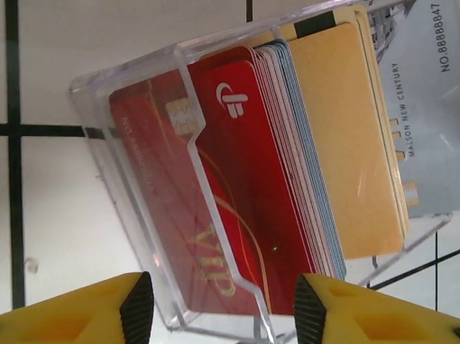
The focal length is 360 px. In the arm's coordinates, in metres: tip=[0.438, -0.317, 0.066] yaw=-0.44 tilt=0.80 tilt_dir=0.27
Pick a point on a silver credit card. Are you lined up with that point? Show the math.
Silver credit card: pixel (417, 31)
Going straight down, the gripper lands at: (135, 251)
Offset right in the picture: about 0.078 m
Offset up in the picture: about 0.082 m
Picture right, in the arm's axes = (cos(yaw), sin(yaw)) = (cos(-0.44), sin(-0.44)) = (0.905, -0.426)
Picture up, in the arm's axes = (-sin(yaw), cos(yaw)) = (0.426, 0.905)
Move = offset right * picture right + offset up * picture up = 0.078 * (0.905, -0.426) + 0.082 * (0.426, 0.905) = (0.106, 0.041) m
Goal = tip + move = (0.438, -0.317) + (0.106, 0.041) = (0.544, -0.276) m
Distance to move = sqrt(0.106^2 + 0.041^2) = 0.114 m
Lined up (within 0.02 m)? 0.114 >= 0.02, so no
